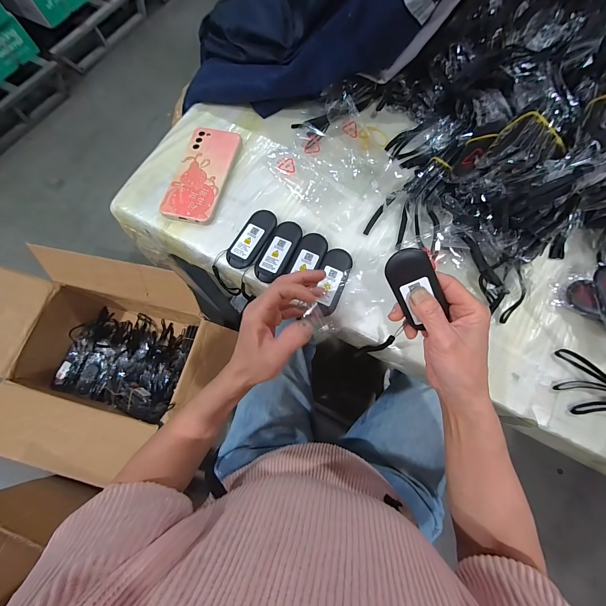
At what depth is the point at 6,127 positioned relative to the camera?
1.235 meters

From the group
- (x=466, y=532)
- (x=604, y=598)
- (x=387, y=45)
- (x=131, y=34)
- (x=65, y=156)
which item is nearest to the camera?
(x=466, y=532)

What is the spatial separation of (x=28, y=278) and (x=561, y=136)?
1.163 meters

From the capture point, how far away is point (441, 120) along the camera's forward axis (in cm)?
42.9

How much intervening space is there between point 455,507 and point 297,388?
12.19 inches

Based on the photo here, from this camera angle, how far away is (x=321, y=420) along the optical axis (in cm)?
62.4

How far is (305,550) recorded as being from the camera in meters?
0.210

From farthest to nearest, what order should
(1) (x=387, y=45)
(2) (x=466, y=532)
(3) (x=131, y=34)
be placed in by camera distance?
(3) (x=131, y=34)
(1) (x=387, y=45)
(2) (x=466, y=532)

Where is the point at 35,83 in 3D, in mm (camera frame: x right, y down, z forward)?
(-1154, -947, 1225)

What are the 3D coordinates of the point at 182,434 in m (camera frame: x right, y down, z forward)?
(-0.132, 0.145, 0.312)

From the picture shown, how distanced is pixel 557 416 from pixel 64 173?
174.3 cm

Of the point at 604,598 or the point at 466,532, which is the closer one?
the point at 466,532

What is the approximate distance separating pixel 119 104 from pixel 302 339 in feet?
5.771

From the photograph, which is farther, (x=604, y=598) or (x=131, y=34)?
(x=131, y=34)

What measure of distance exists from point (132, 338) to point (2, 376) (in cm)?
32.2

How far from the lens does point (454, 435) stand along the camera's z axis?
0.944 feet

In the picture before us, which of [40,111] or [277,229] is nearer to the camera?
[277,229]

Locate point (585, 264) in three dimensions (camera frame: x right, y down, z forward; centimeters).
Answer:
(37.2, -5.1, 37.3)

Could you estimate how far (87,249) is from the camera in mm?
1160

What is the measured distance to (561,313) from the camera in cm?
36.1

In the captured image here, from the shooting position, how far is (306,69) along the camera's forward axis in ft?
1.313

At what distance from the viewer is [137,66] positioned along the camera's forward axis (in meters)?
1.465

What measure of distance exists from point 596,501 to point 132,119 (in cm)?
229.2
